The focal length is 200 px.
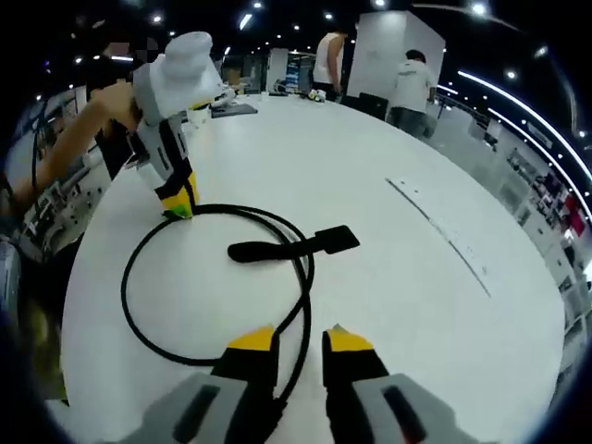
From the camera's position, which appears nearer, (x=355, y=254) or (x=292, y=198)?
(x=355, y=254)

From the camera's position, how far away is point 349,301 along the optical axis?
0.543 feet

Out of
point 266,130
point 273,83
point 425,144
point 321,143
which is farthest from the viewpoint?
point 273,83

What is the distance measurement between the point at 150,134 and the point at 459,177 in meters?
0.776

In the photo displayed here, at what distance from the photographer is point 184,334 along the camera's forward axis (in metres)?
0.126

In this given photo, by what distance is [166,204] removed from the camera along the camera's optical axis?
0.187m

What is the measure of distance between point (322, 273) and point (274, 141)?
0.355 m

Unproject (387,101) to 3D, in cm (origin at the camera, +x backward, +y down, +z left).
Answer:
(-196.1, -179.2, -118.4)

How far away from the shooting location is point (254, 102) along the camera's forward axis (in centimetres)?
91.2

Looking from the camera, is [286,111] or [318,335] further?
[286,111]

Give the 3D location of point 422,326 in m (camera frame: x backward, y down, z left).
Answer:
(-0.147, 0.089, -0.120)

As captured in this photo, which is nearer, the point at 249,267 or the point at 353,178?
the point at 249,267

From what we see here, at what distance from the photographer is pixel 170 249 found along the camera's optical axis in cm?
18.3

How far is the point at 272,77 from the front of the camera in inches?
168.53

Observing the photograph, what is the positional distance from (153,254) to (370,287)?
0.236m

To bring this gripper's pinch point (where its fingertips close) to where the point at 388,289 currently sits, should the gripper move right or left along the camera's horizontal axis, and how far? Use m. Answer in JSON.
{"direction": "right", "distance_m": 0.078}

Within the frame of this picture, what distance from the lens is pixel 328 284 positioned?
0.177 meters

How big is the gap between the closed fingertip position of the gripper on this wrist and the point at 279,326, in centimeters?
3.4

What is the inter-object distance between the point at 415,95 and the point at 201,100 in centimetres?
287.0

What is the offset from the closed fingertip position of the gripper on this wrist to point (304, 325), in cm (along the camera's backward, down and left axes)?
(-1.7, 1.7, 0.6)

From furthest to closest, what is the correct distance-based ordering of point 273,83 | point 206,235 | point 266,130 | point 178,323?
point 273,83
point 266,130
point 206,235
point 178,323

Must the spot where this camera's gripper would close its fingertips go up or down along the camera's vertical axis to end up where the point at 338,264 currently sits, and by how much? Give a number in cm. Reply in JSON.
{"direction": "up", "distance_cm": 2.6}

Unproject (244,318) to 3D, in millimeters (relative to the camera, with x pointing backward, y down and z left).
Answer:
(-146, 69, 44)

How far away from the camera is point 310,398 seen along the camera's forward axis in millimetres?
105

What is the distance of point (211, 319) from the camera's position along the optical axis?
5.52 inches

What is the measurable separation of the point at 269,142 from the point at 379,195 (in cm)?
27.5

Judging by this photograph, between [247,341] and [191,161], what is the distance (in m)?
0.371
